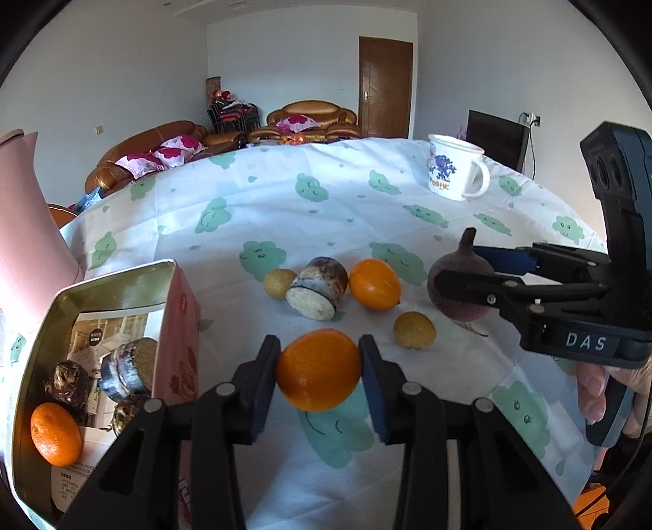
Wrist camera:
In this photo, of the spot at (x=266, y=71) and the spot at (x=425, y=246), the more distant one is the spot at (x=266, y=71).
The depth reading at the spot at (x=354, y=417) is 12 cm.
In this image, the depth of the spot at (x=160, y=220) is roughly 28 cm.
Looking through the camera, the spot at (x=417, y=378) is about 14 cm away.
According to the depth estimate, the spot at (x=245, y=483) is 9 cm from the camera.
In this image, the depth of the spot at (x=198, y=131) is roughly 278 cm.
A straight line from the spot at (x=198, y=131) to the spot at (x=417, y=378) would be 384 cm long.
